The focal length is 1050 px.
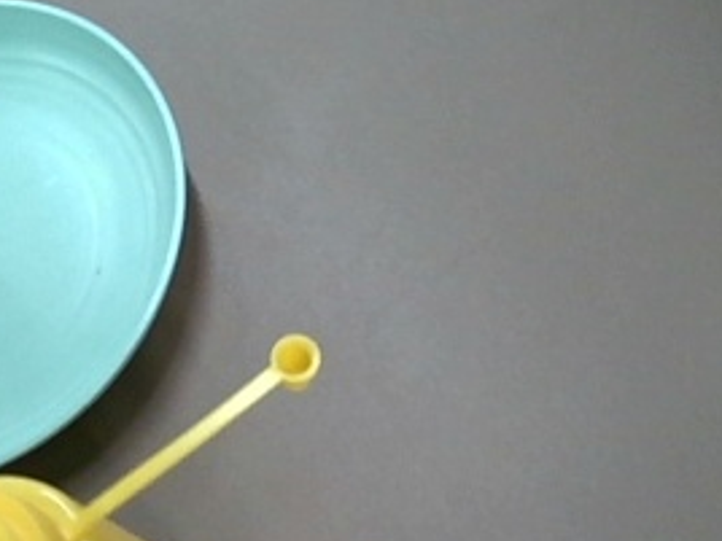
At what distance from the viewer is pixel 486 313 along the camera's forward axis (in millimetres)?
358

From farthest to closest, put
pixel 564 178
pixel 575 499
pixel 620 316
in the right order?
1. pixel 564 178
2. pixel 620 316
3. pixel 575 499

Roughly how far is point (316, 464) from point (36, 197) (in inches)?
5.90

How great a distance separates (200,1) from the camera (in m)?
0.43

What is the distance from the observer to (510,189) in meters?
0.38

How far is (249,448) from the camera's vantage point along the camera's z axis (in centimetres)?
34.6

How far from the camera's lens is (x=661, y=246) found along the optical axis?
0.36 meters

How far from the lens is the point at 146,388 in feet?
1.18

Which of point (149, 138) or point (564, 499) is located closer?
point (564, 499)

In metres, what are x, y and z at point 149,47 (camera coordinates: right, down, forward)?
(-0.085, -0.088, 0.420)

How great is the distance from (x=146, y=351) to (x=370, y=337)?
79 millimetres

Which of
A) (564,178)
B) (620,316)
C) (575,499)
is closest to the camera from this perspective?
(575,499)

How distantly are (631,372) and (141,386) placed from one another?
0.529ft

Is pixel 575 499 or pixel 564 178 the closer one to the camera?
pixel 575 499

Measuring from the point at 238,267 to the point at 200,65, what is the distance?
0.09 m

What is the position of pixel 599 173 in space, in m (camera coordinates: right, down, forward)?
(0.078, -0.031, 0.375)

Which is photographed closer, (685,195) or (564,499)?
(564,499)

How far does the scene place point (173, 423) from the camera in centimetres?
35.2

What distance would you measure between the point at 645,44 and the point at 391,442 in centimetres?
16.7

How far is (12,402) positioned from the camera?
351mm

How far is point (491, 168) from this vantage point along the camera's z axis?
1.248 feet

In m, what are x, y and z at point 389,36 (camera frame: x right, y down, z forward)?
(0.008, -0.086, 0.408)
